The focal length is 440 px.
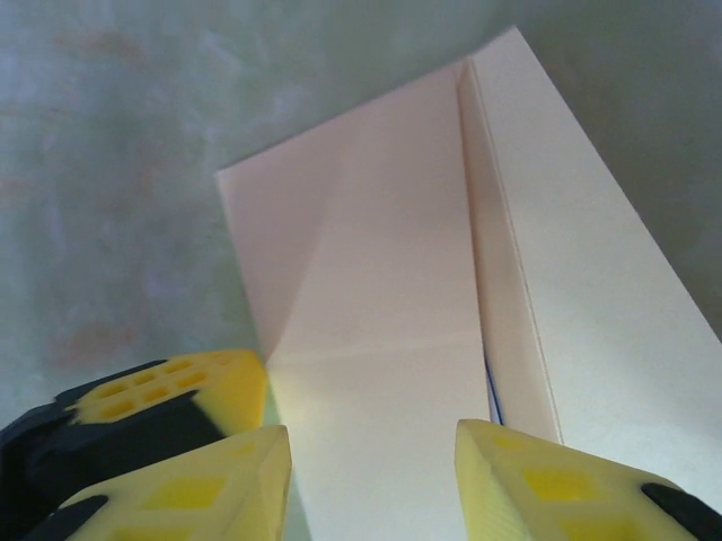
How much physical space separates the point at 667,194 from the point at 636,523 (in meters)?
0.08

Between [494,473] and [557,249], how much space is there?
0.241ft

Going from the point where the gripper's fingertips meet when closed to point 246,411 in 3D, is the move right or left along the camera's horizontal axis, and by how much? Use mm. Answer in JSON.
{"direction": "left", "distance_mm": 44}

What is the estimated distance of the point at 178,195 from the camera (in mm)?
201

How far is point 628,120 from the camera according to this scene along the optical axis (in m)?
0.11

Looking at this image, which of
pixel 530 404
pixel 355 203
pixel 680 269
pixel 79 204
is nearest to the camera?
pixel 680 269

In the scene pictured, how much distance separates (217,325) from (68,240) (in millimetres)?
132

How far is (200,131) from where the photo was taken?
18.7 cm

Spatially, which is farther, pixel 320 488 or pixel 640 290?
pixel 320 488

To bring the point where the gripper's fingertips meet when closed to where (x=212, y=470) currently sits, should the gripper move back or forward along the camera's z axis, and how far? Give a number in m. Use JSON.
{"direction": "back", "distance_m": 0.021}

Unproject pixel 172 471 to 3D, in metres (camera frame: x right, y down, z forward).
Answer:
(-0.032, 0.033, 0.072)

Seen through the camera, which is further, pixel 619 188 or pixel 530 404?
pixel 530 404

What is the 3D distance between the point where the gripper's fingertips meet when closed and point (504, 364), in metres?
0.06

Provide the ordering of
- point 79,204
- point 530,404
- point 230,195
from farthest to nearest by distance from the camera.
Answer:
point 79,204
point 230,195
point 530,404

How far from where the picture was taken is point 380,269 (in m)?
0.15

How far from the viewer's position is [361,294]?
0.16 metres

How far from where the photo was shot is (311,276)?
0.17 meters

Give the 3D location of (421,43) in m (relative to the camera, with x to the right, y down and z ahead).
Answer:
(0.017, -0.069, 0.132)

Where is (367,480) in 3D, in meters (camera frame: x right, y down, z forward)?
(0.001, 0.082, 0.171)

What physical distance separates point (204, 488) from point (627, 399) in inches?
4.27

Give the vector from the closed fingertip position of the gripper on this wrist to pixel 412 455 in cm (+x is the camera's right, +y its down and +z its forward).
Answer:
(1.6, 3.0, 6.5)

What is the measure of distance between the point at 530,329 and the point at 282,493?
8.2cm

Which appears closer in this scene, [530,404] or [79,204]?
[530,404]

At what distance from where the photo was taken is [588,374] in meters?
0.12

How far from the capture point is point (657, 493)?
0.06 meters

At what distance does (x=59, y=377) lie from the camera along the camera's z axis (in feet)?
0.98

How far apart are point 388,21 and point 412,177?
1.91 inches
